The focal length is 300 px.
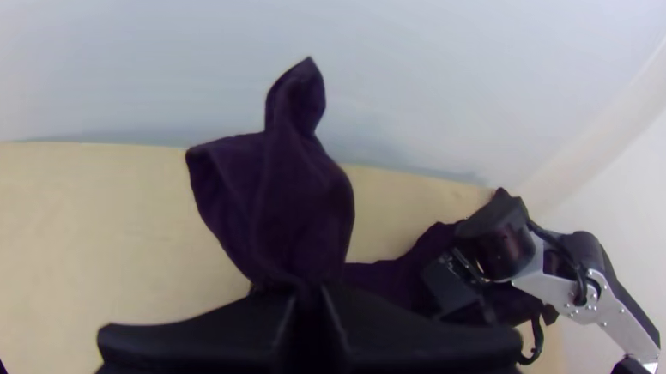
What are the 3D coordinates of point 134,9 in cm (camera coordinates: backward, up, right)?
(-21.7, 19.4, -20.1)

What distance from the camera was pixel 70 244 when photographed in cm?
23.7

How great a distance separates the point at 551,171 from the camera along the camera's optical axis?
3.285 feet

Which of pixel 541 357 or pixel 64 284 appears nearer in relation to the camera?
pixel 64 284

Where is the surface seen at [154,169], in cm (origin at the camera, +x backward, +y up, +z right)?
(-34.4, 2.7, -23.7)

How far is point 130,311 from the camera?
237 mm

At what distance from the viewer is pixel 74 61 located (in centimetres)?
22.4

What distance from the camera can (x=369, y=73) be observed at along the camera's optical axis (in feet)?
1.336

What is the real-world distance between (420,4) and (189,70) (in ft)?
0.998

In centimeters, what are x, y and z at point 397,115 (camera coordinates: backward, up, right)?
(-50.1, 12.6, 11.4)

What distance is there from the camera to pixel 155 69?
29.2cm

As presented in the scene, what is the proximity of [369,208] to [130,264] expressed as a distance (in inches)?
14.04

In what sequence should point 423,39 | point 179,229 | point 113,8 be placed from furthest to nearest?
point 423,39, point 179,229, point 113,8

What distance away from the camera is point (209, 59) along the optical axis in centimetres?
31.2

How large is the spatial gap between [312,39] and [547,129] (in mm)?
750

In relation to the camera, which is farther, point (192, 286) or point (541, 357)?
point (541, 357)

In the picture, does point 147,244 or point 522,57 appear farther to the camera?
point 522,57

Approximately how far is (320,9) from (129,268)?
0.367 meters

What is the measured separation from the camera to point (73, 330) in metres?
0.190

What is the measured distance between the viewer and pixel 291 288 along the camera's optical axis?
87mm

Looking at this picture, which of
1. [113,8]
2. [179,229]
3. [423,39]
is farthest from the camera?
[423,39]

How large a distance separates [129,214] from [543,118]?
0.911 meters

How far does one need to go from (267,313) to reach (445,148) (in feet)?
2.105
